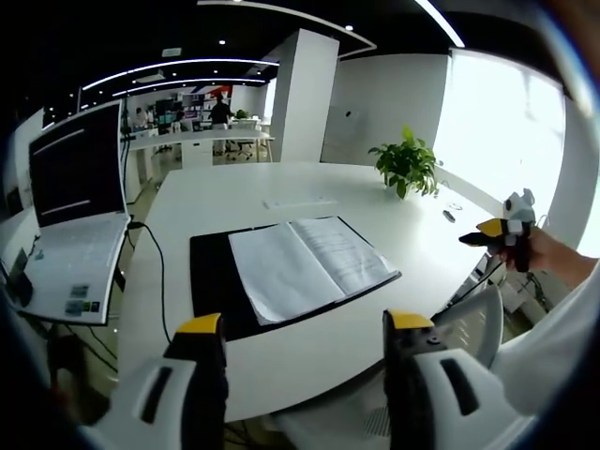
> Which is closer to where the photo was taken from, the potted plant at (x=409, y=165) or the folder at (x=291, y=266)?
folder
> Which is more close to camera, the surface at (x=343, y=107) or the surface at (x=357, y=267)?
surface at (x=357, y=267)
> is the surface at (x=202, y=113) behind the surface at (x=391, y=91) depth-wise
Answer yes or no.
yes
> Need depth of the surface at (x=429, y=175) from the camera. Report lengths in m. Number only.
0.86
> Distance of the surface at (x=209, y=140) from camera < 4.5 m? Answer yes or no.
yes
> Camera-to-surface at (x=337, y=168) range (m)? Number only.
1.33
